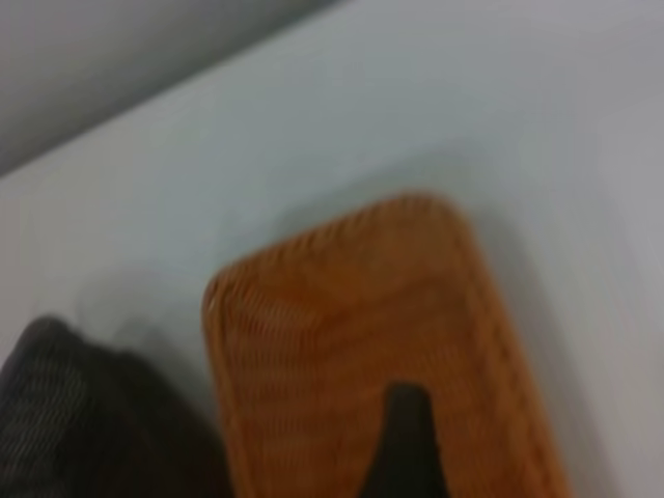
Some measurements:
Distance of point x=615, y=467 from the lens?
about 0.400 m

